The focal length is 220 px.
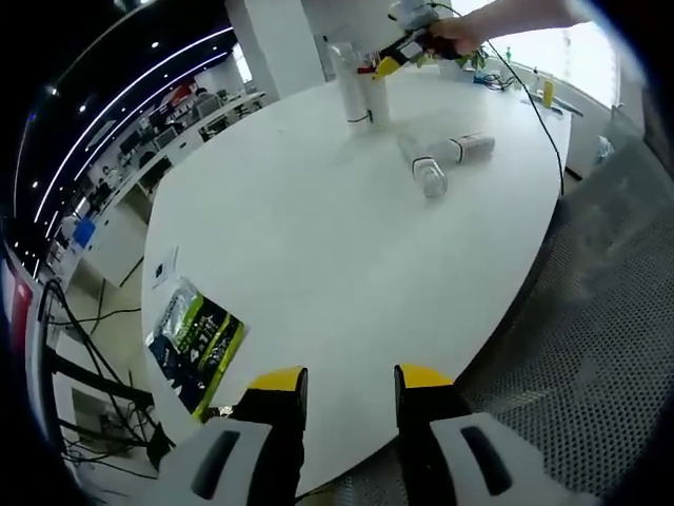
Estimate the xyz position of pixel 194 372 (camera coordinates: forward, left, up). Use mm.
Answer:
(166, 155, -107)

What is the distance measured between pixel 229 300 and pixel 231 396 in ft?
0.33

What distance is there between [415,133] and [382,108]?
0.08 meters

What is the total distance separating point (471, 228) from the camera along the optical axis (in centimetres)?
19.5

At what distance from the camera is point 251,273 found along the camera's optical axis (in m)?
0.22

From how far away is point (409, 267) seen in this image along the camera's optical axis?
187 mm

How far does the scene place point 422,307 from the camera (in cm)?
16.4

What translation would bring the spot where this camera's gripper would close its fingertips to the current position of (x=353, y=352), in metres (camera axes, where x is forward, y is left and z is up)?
(0.032, -0.007, -0.013)

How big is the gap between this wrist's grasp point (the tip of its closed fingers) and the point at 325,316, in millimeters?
56

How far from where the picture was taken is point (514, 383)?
0.370 feet

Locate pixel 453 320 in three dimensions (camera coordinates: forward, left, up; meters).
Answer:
(0.152, -0.080, -0.041)

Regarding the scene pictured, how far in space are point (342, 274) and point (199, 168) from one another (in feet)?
2.04

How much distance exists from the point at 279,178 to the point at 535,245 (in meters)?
0.36

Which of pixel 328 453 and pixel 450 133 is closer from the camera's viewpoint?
pixel 328 453

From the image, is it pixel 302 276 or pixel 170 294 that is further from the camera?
pixel 170 294

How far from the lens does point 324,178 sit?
11.45 inches

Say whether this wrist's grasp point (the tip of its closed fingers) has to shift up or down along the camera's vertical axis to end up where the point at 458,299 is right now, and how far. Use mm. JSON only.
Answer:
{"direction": "up", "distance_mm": 24}

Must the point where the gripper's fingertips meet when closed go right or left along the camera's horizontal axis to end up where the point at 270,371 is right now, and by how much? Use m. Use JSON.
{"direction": "left", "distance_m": 0.061}

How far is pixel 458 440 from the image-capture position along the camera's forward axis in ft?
0.15

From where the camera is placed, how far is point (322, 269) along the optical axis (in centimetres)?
20.5

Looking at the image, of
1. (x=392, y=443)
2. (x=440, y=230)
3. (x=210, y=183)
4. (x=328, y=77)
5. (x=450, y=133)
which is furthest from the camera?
(x=328, y=77)

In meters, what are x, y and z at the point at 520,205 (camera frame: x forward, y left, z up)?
(0.197, -0.205, 0.073)

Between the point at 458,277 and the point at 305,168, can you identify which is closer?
the point at 458,277

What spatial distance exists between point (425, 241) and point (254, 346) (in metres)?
0.18

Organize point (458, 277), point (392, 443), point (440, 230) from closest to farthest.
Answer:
point (392, 443)
point (458, 277)
point (440, 230)

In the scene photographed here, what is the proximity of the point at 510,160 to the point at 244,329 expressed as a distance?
417mm

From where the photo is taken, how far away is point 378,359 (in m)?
0.15
